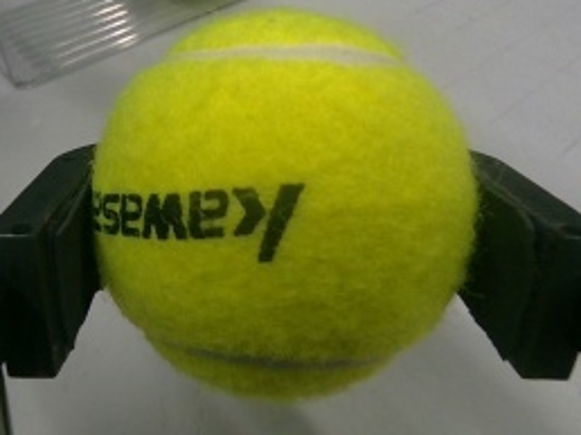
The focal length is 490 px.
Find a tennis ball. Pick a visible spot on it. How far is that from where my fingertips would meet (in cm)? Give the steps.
Where the fingertips would meet: at (269, 192), depth ≈ 11.2 cm
Tennis ball: at (287, 188), depth ≈ 5.4 cm
Forward = object depth − fingertip depth = 5.4 − 11.2 = -5.8 cm
Right of the fingertips ≈ -0.3 cm
Down from the fingertips ≈ -0.4 cm
Straight-line distance = √(forward² + right² + down²) = √((-5.8)² + (-0.3)² + (-0.4)²) = 5.8 cm
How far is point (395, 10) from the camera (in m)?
0.308
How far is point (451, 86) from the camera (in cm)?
24.5
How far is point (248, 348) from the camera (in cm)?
5.9
